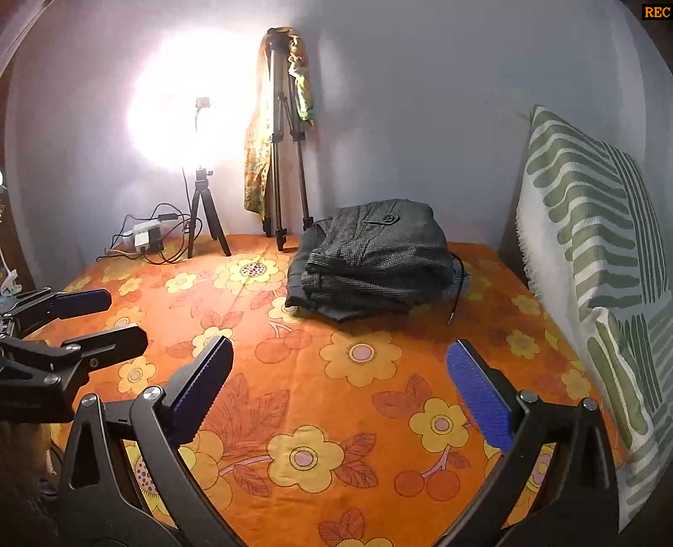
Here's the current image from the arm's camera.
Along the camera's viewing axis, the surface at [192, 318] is 0.365 meters out.
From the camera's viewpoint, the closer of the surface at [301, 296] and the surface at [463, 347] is the surface at [463, 347].
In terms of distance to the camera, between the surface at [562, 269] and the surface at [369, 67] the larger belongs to the surface at [369, 67].
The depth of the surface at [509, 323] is 0.362 meters.
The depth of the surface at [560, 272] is 0.382 meters.
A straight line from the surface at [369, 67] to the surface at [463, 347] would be 0.572 meters long.
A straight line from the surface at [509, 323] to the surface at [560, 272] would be 0.181 meters long.
